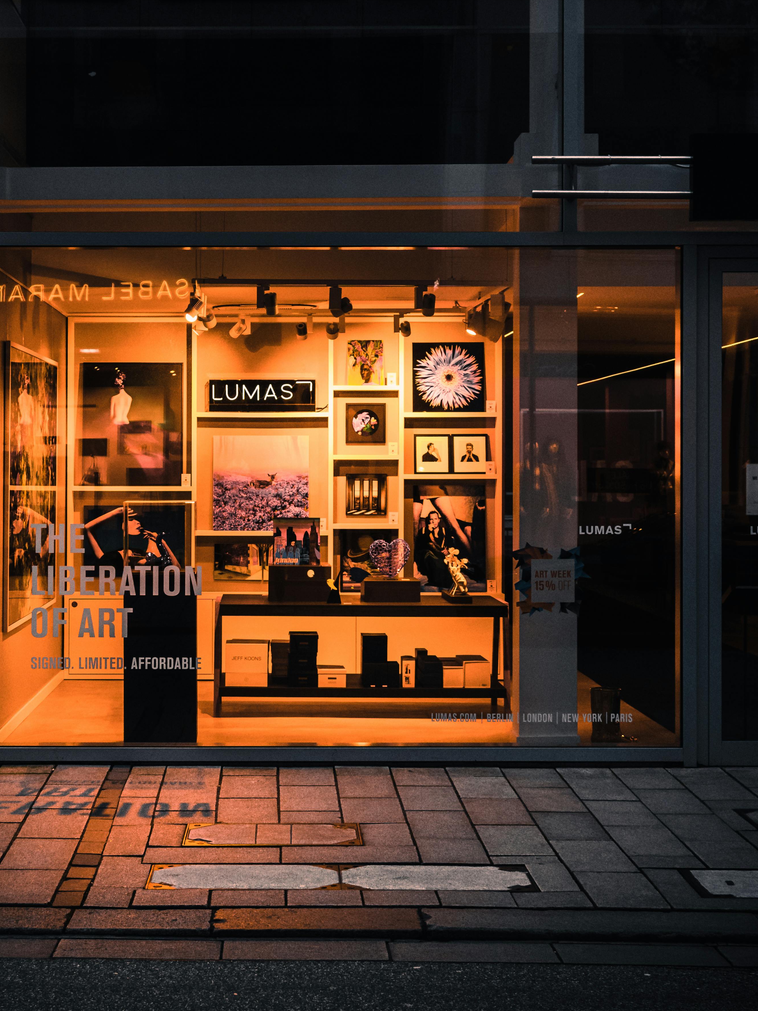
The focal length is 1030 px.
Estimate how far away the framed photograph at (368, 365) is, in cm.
750.8
